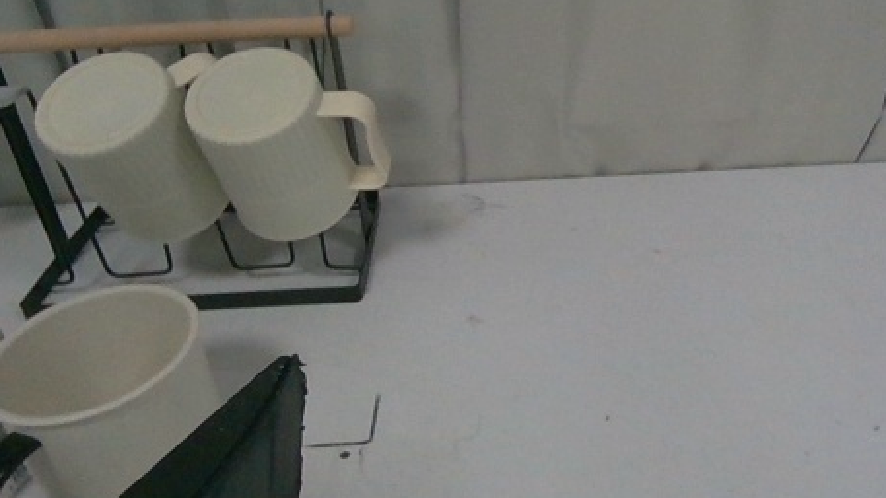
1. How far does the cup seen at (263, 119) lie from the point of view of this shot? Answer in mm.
approximately 422 mm
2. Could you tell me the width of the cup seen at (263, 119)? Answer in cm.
approximately 9.3 cm
